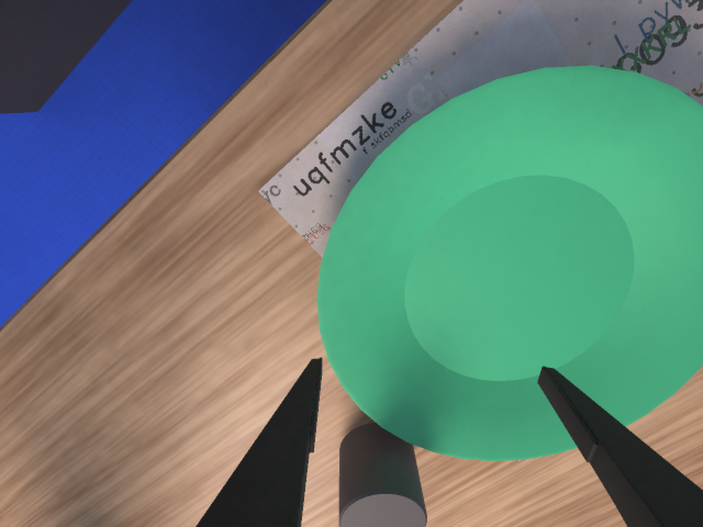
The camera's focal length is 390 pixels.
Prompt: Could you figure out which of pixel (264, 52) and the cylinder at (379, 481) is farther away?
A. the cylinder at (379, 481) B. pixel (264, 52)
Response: B

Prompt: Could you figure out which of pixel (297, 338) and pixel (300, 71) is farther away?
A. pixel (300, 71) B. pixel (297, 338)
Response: B

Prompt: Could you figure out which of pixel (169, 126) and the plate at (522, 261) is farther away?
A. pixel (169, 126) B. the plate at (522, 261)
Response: A

